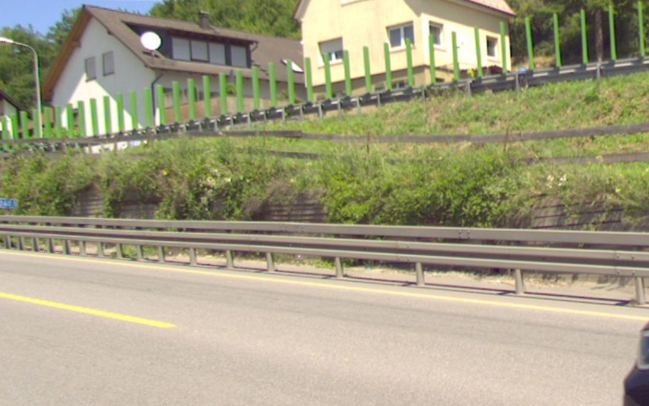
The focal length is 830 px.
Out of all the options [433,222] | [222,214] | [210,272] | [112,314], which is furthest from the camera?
[222,214]

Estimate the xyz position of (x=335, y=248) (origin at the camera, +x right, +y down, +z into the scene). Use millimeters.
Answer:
(212, 754, 14375)

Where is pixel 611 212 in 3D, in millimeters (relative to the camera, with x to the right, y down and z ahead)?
(4438, 145, 12372)

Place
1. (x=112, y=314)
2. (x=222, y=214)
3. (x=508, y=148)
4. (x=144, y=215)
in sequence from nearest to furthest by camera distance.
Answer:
(x=112, y=314) → (x=508, y=148) → (x=222, y=214) → (x=144, y=215)

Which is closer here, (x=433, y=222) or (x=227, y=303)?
(x=227, y=303)

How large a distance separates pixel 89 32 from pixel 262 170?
38.0 metres

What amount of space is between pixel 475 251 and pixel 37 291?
23.9 feet

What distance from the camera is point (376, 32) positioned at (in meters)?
38.9

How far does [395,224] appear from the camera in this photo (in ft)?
51.1

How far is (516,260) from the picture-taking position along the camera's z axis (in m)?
11.3

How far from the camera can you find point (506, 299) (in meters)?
11.2

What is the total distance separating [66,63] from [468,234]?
4780 cm

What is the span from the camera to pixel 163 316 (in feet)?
36.2

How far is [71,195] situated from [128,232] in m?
3.25

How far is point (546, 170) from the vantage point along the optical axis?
13.5 m

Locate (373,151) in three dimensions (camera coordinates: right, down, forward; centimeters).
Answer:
(100, -101, 1681)

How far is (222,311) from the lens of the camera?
11185 millimetres

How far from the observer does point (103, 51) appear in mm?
52791

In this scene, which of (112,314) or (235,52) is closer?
(112,314)

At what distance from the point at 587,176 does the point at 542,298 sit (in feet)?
8.39

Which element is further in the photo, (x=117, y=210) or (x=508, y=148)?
(x=117, y=210)

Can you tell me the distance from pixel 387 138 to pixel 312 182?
217cm

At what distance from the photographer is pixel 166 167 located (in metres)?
22.4
